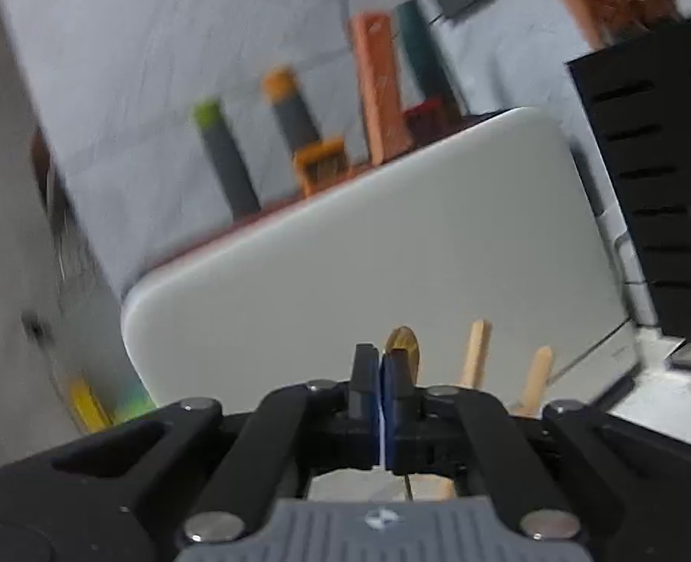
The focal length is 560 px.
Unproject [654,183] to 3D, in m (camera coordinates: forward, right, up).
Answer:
(0.336, 0.205, 0.061)

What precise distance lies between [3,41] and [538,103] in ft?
2.917

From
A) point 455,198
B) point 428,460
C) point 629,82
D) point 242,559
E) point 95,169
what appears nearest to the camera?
point 242,559

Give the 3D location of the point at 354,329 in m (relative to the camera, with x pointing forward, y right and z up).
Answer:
(0.385, 0.006, -0.033)

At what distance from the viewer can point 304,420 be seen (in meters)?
0.091

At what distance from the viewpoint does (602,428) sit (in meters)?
0.083

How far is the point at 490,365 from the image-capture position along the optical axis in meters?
0.425

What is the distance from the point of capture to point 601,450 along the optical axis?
0.075 metres

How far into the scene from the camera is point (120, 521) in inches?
2.29

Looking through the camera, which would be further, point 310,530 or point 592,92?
point 592,92

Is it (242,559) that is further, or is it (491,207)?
(491,207)

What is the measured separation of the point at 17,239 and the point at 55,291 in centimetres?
11.3

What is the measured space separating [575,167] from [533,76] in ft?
0.312

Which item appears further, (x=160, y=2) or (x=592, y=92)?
(x=160, y=2)

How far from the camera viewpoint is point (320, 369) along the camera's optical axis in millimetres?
379

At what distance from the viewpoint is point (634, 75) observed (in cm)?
30.8

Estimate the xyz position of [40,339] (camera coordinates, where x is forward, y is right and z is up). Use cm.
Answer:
(85.4, -50.9, -10.7)

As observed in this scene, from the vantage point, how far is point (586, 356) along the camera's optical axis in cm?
45.5

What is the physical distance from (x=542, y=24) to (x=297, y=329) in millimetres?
316

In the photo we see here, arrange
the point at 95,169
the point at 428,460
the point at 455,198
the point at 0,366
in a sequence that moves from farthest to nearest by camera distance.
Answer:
the point at 0,366 > the point at 95,169 > the point at 455,198 > the point at 428,460

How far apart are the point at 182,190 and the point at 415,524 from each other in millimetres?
469

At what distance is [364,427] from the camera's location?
0.097 meters

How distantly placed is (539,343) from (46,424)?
0.857 meters
